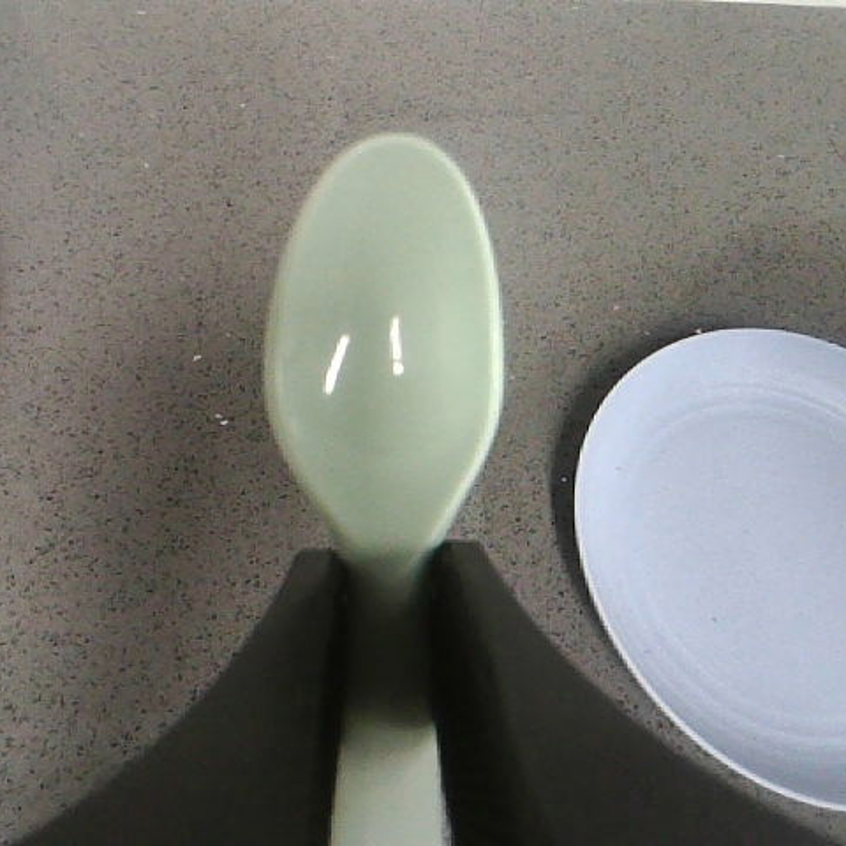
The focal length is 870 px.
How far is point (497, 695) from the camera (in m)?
0.080
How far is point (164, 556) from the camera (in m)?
0.383
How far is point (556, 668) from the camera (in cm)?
8.5
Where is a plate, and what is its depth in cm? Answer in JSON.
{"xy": [774, 485], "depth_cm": 42.7}
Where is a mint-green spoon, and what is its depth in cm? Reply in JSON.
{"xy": [381, 374], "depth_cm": 12.1}
